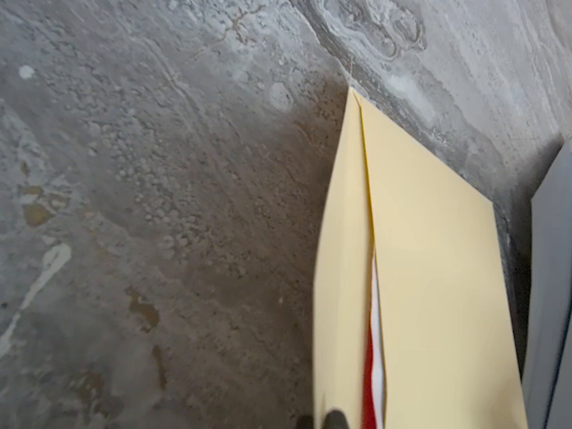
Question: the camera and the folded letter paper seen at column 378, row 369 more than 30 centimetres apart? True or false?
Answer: False

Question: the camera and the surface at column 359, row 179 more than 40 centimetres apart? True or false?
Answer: False

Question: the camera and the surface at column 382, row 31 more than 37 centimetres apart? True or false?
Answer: False

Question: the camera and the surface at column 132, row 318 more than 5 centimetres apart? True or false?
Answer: True

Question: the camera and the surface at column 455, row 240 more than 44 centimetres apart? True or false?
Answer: False

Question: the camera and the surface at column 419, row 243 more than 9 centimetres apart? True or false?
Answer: True

